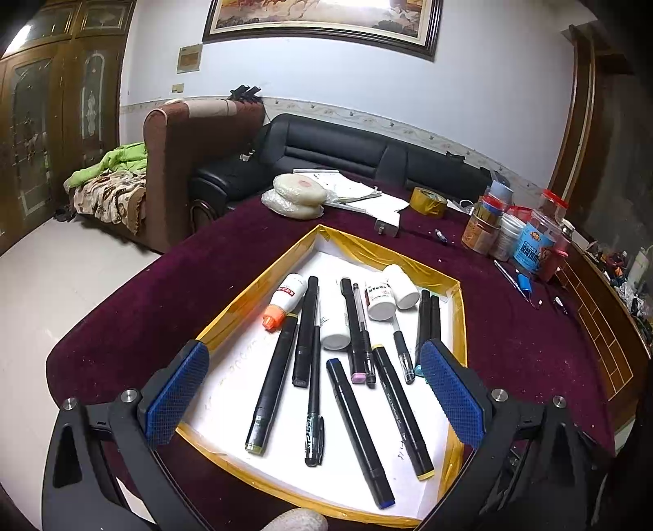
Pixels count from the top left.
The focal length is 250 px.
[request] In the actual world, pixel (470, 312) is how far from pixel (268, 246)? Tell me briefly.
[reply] The distance is about 32.9 centimetres.
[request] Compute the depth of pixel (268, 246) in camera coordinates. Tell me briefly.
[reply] Close to 37.0 centimetres.
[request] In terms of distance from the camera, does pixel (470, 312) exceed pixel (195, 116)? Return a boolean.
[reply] false
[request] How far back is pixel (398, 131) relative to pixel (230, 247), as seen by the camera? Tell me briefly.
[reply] Just about 115.9 centimetres.
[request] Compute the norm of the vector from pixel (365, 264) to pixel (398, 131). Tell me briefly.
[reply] I'd say 157.4 centimetres.
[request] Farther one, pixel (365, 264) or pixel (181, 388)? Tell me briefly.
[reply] That's pixel (365, 264).
